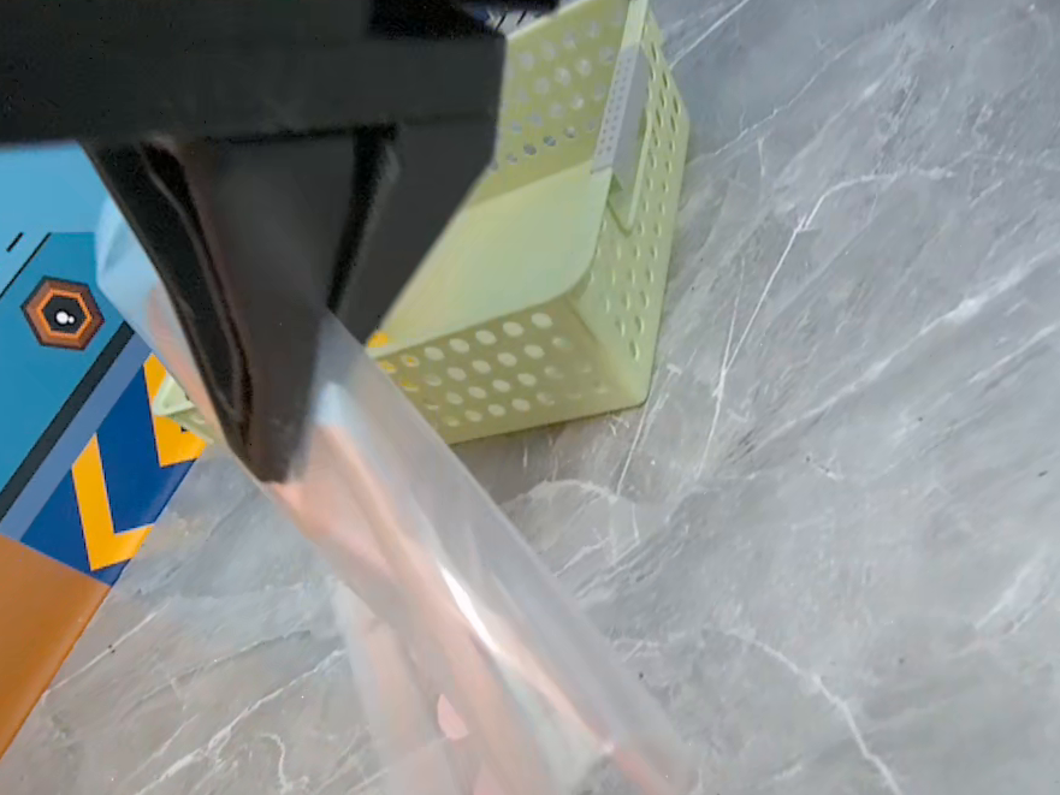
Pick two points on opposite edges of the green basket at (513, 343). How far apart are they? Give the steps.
Physical size ≈ 21.6 cm
Edges: (477, 437), (660, 34)
Size in pixels = √((660 − 477)² + (437 − 34)²) = 443 px
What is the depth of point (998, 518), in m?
0.274
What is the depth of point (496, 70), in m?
0.114
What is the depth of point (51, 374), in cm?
54.4
